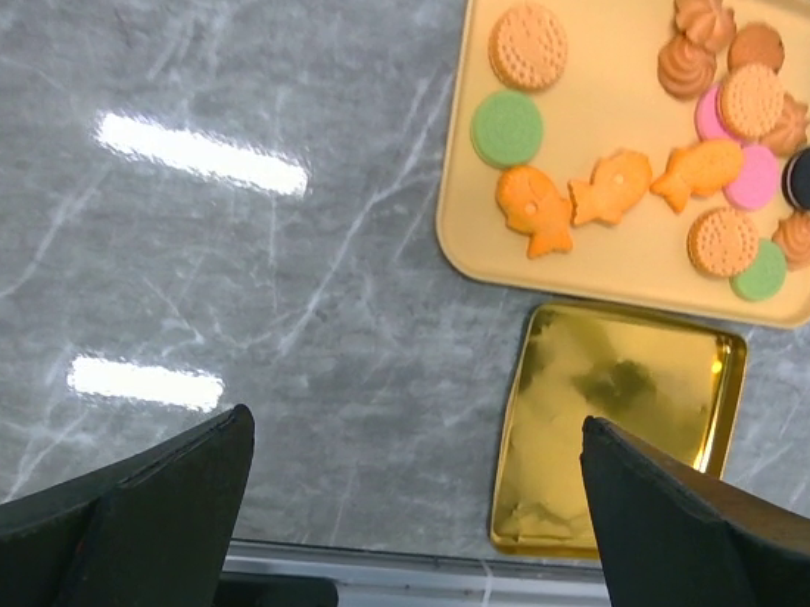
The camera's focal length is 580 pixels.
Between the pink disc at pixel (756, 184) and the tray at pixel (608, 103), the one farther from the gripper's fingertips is the pink disc.
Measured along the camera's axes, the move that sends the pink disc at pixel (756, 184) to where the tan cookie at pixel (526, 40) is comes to 17.1 cm left, 6.7 cm up and 6.2 cm back.
